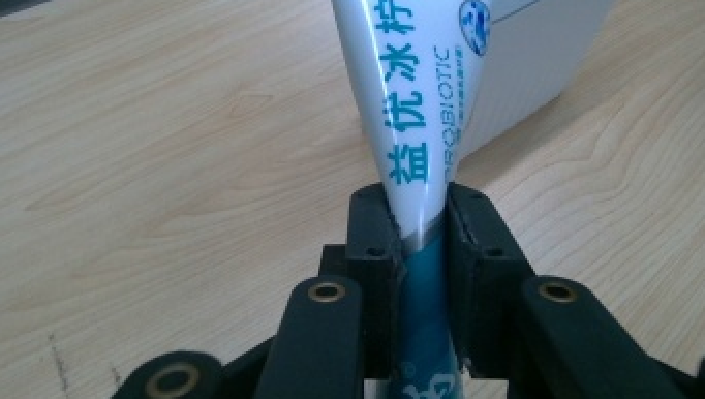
Pick the nearer of the point at (354,315) and the white bin @ (540,46). point at (354,315)
If I'm looking through this camera, how far away is the point at (548,199) (inches)? 10.3
Depth reading at the point at (495,67) (inches)? 8.2
